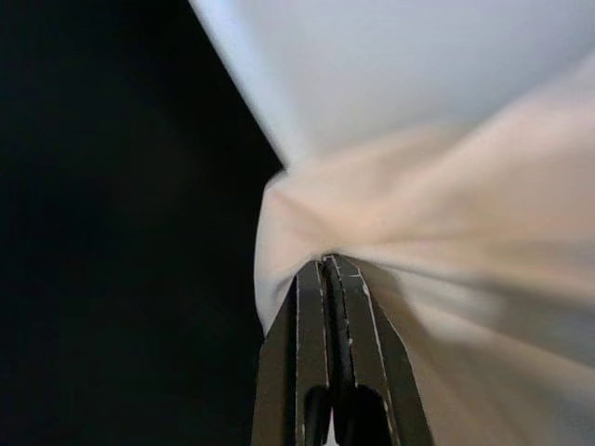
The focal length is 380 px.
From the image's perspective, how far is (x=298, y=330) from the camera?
73 millimetres

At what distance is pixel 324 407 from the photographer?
0.067m

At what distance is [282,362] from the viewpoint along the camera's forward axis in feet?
0.225

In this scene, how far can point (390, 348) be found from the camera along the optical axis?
81 mm

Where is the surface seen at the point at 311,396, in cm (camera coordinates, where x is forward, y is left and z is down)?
(6.4, -0.2, 2.9)

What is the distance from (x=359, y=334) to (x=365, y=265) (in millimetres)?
38

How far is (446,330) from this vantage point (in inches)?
3.79

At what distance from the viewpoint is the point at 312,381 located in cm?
6.5

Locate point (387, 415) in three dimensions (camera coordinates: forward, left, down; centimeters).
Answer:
(6.9, -1.6, 3.5)

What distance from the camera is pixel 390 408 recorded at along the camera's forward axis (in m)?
0.071

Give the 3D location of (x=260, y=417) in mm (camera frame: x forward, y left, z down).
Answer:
(62, 6, 32)

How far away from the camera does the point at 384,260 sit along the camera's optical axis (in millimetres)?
109

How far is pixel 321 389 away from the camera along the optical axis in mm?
64
